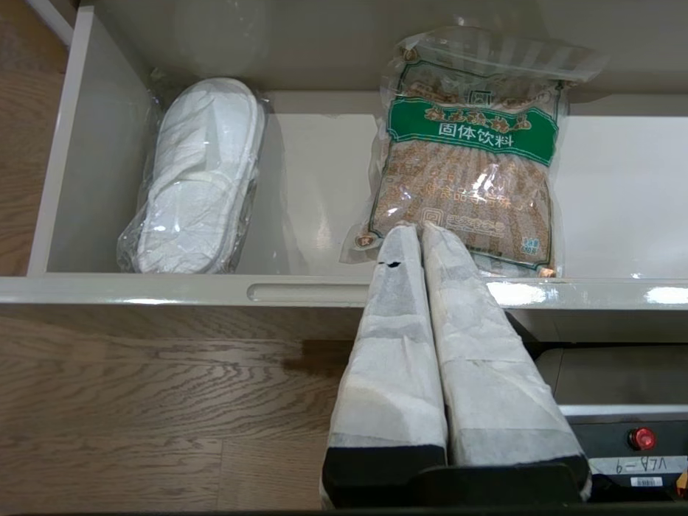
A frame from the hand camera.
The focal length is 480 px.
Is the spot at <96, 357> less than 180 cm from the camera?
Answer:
Yes
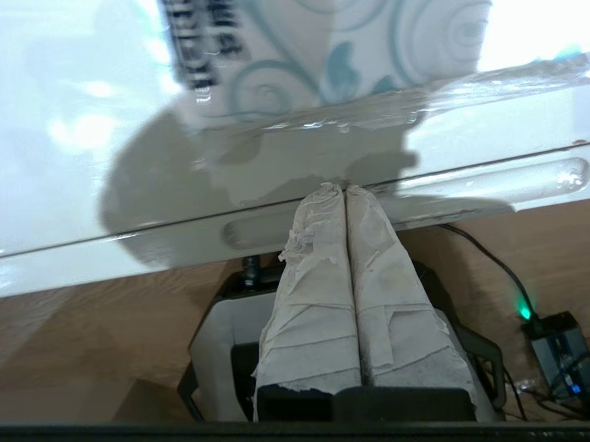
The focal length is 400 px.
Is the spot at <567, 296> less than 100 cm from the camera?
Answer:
Yes
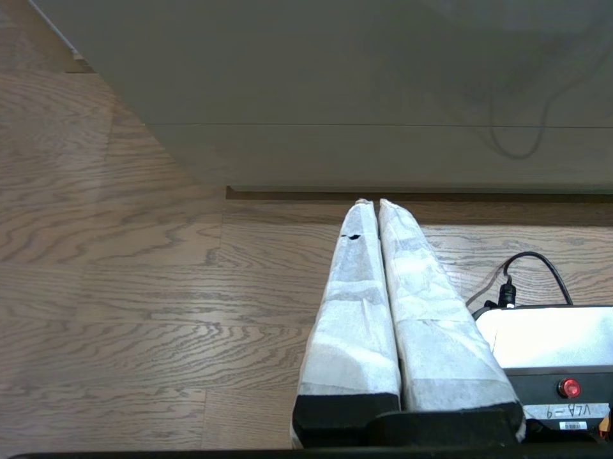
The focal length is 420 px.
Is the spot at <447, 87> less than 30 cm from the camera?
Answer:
No
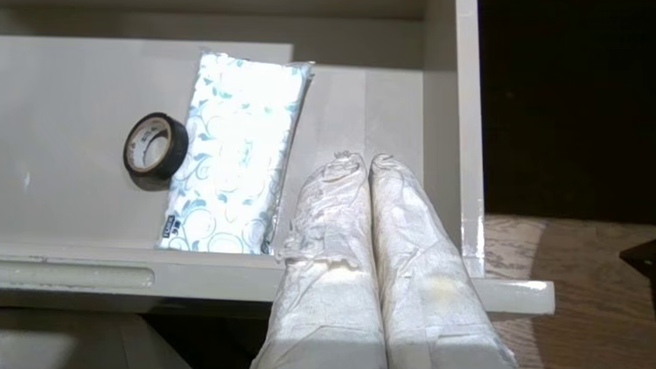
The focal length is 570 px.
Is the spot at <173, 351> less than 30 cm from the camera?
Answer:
No
